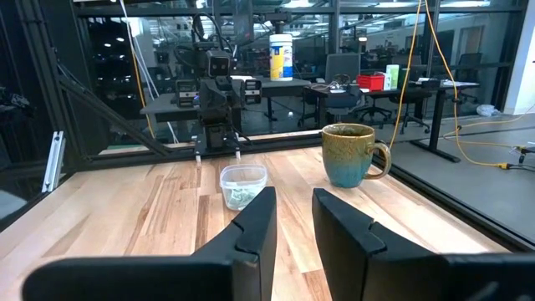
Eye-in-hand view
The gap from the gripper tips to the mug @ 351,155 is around 41.1 cm.
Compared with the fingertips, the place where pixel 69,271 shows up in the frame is lower.
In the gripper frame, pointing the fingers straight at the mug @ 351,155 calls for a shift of 13.5 cm right and 12.5 cm down.
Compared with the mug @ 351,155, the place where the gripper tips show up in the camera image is lower.
